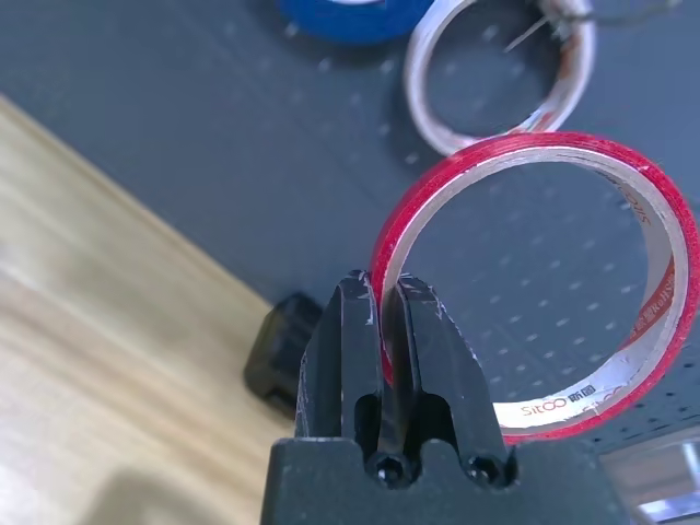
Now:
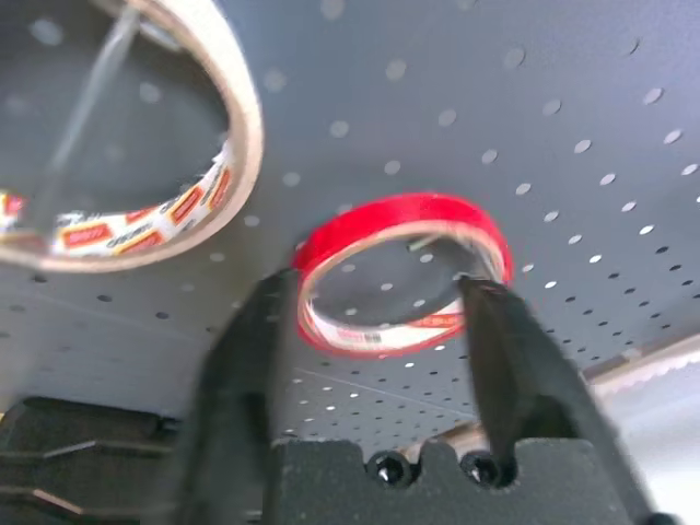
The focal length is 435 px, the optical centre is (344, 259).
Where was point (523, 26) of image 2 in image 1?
out of view
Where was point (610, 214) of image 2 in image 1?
out of view
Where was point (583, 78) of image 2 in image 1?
out of view
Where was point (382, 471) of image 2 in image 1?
on the gripper
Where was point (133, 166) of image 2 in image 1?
[485, 100]
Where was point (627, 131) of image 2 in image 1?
out of view
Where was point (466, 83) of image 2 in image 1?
out of view
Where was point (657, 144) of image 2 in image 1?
out of view
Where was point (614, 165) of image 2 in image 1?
out of view
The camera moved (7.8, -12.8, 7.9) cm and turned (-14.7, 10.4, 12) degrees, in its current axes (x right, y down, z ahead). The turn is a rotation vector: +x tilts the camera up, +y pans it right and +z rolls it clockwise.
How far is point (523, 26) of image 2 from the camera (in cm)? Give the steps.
Match in image 1: out of view, so can't triangulate
Depth by eye ≈ 12.9 cm
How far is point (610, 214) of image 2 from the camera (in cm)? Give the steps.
Match in image 1: out of view, so can't triangulate
Depth by eye ≈ 19.7 cm
